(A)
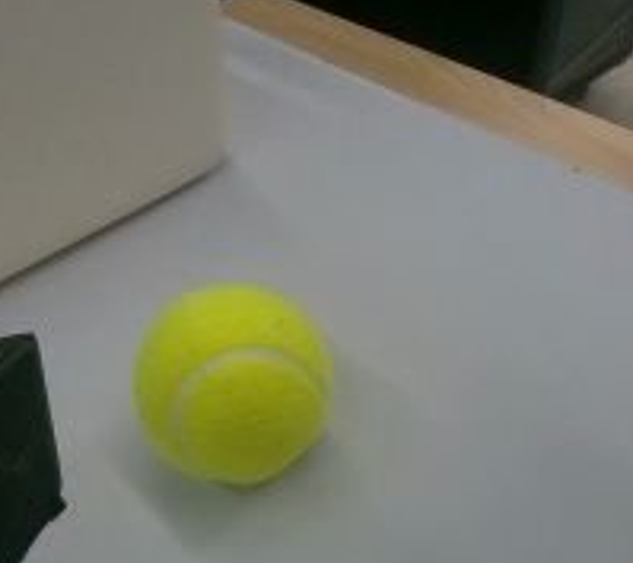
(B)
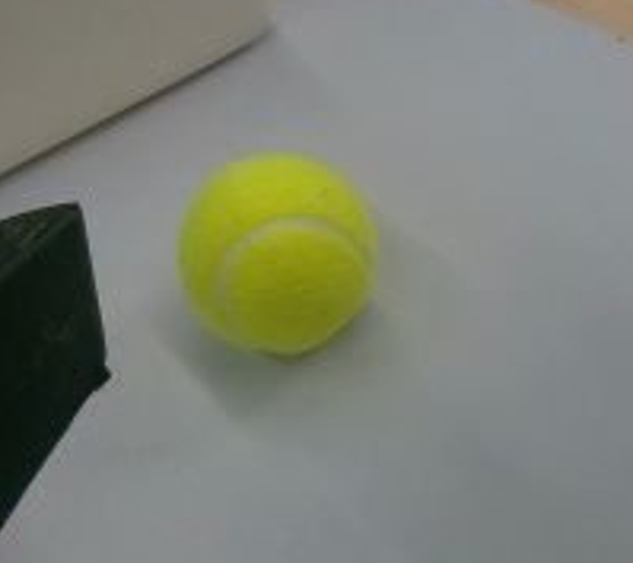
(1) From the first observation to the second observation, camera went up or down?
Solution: Down
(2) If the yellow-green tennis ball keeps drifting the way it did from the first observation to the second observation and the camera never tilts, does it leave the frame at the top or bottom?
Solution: Top
